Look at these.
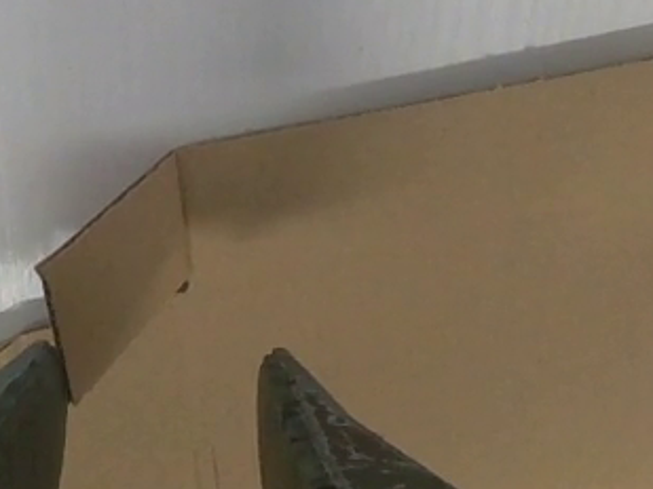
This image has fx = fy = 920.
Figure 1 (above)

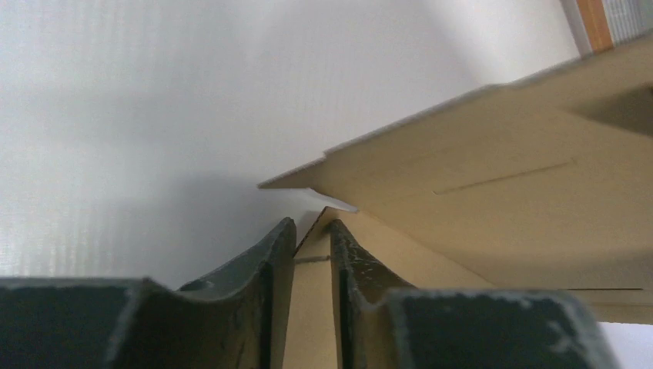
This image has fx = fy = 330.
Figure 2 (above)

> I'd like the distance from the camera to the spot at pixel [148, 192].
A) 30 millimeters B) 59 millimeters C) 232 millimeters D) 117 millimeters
D)
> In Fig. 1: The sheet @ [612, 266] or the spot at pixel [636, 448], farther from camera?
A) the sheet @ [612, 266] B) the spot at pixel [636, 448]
B)
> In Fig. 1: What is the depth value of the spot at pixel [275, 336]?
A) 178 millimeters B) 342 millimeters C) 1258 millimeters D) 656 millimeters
A)
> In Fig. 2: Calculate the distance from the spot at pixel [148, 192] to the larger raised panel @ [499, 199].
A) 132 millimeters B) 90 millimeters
A)
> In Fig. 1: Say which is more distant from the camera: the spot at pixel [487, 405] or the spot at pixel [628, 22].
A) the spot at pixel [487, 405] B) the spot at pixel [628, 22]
A)
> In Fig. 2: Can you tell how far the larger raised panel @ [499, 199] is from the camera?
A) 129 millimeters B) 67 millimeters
A)
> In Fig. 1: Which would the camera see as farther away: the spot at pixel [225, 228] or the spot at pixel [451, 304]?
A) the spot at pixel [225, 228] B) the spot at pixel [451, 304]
B)
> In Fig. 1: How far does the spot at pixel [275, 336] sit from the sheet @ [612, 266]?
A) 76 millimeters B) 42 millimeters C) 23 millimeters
A)
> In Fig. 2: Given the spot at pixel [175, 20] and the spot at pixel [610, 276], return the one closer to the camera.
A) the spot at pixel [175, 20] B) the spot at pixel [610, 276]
A)
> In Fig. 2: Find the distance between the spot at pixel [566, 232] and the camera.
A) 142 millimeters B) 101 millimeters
A)
